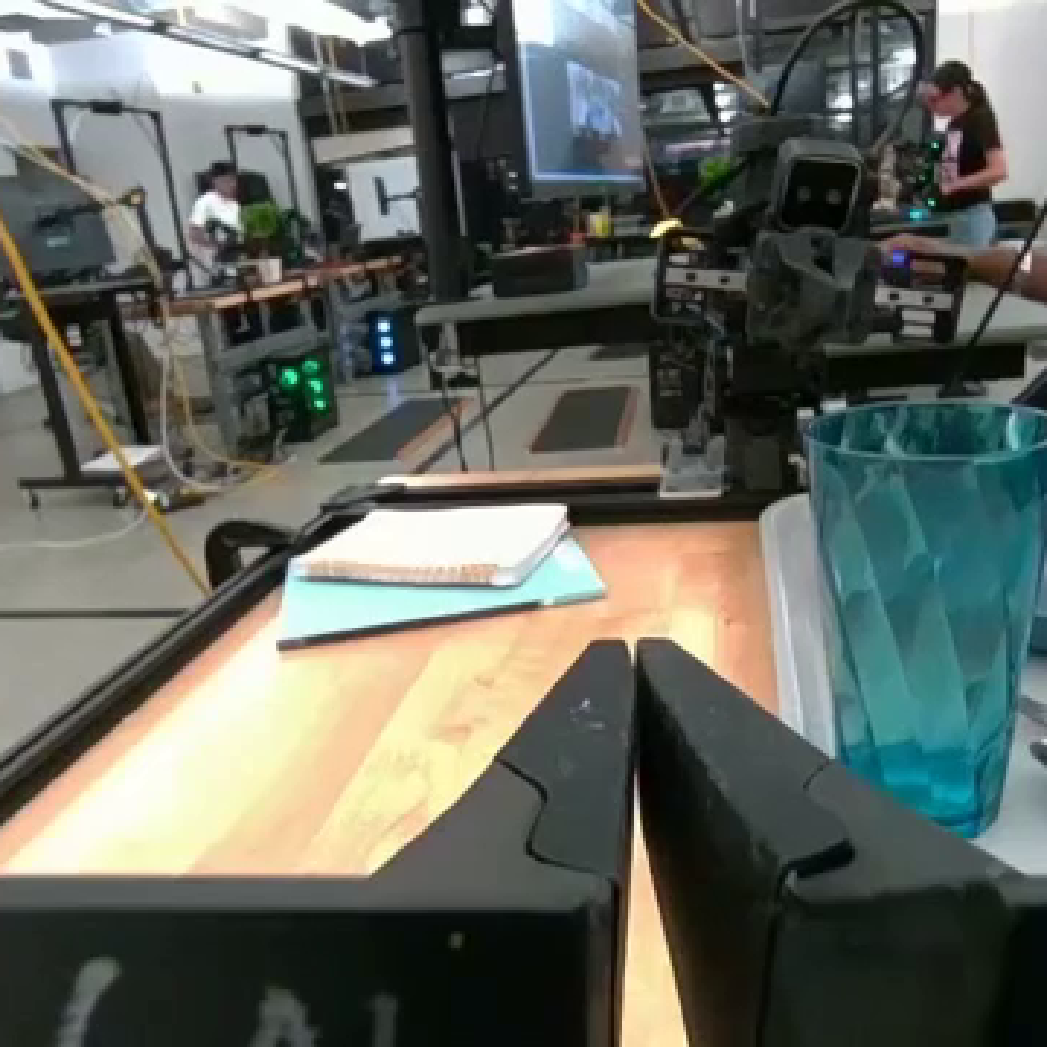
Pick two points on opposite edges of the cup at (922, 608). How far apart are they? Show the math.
Actual size: about 7.2 cm
Edges: (825, 590), (1031, 628)
Apparent size = sqrt((1031 - 825)^2 + (628 - 590)^2) = 209 px
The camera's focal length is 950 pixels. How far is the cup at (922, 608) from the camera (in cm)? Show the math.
Depth = focal length * actual size / apparent size = 950 * 7.2 / 209 = 32.7 cm
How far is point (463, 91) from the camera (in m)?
1.22
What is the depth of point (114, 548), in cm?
372.6
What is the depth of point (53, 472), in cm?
488.3
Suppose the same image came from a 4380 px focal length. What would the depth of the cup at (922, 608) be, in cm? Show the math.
Depth = focal length * actual size / apparent size = 4380 * 7.2 / 209 = 150.9 cm
